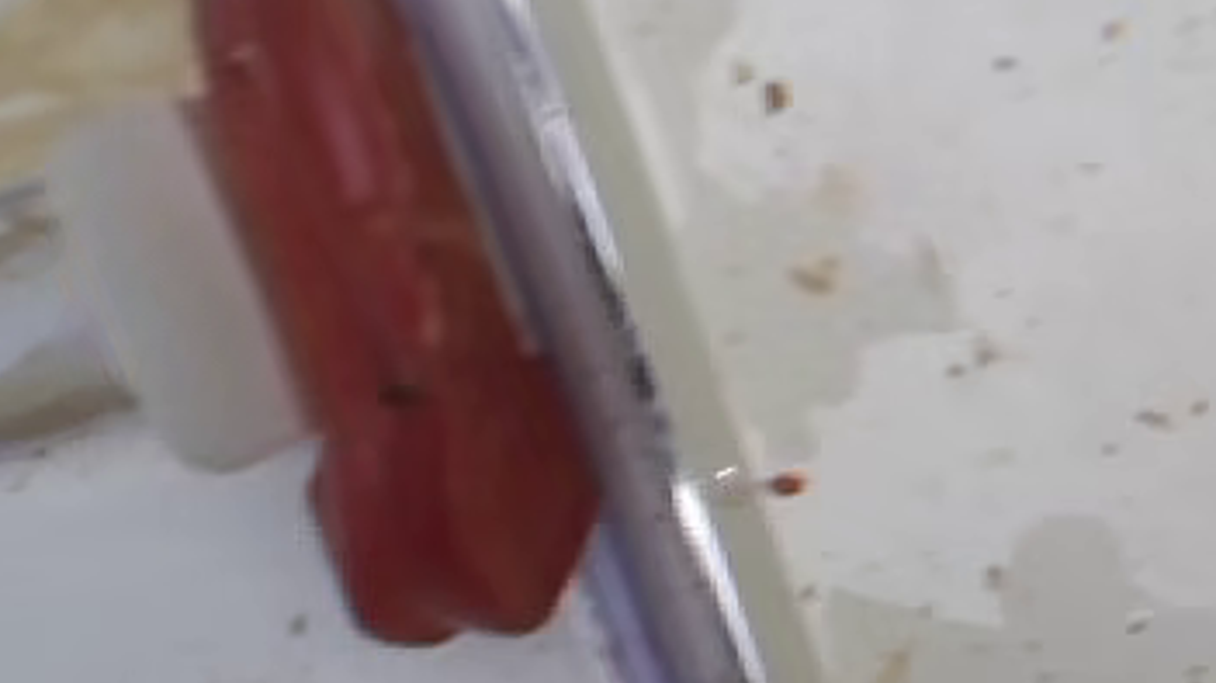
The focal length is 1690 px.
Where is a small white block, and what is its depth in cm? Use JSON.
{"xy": [195, 327], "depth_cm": 18.5}
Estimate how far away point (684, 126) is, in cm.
22.7
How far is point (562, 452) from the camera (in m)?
0.210
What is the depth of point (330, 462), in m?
0.187
